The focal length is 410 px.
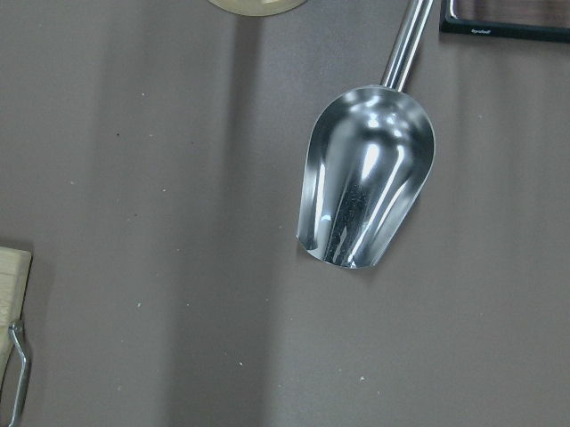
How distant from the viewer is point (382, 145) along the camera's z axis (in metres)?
0.330

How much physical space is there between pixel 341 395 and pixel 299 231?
142 millimetres

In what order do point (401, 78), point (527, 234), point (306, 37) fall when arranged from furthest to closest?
1. point (306, 37)
2. point (527, 234)
3. point (401, 78)

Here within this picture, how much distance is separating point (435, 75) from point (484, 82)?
42 millimetres

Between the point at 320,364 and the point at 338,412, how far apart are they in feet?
0.137

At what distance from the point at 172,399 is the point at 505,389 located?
279mm

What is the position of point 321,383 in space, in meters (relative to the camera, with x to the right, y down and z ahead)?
(0.029, 0.145, 0.348)

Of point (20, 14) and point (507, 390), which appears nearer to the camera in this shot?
point (507, 390)

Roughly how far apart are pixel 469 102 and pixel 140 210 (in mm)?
307

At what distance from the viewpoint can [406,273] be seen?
0.351m

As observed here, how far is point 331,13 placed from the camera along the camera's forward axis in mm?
376

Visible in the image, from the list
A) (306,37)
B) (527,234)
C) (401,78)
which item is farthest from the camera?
(306,37)

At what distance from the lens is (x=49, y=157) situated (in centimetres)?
38.0

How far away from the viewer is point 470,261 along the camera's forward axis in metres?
0.349

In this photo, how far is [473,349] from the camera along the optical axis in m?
0.342

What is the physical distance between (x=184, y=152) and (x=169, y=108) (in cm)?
4.3

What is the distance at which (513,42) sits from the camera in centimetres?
36.3

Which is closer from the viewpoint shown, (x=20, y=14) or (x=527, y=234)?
(x=527, y=234)

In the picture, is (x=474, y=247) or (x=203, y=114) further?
(x=203, y=114)

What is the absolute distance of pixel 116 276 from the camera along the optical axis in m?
0.367

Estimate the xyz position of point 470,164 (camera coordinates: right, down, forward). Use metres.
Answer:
(0.159, -0.042, 0.355)

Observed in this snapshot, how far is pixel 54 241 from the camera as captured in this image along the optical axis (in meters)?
0.373

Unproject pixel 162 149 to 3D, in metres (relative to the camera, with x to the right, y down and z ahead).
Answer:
(-0.112, -0.057, 0.374)
